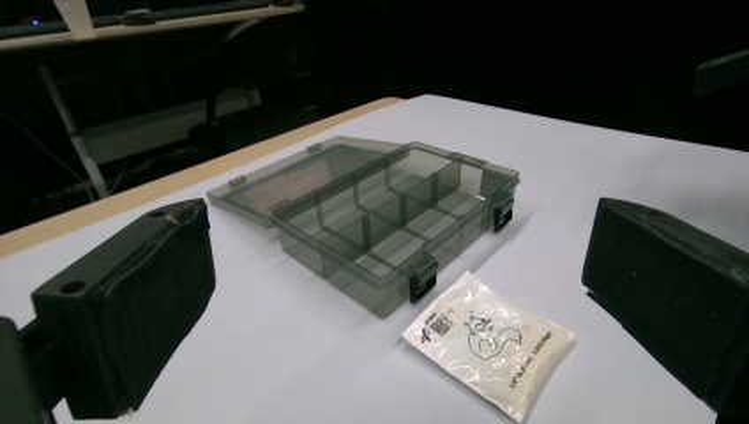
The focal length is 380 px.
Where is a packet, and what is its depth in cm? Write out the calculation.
Location: (500, 348)
Edges: (436, 299), (548, 379)
Apparent size = sqrt((548 - 436)^2 + (379 - 299)^2) = 138 px
Actual size ≈ 8.5 cm
Distance from the camera = focal length * actual size / apparent size = 380 * 8.5 / 138 = 23.4 cm
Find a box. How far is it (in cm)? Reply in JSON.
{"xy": [380, 207], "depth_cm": 32.9}
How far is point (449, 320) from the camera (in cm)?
26.4
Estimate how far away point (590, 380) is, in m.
0.228
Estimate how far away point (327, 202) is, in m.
0.373
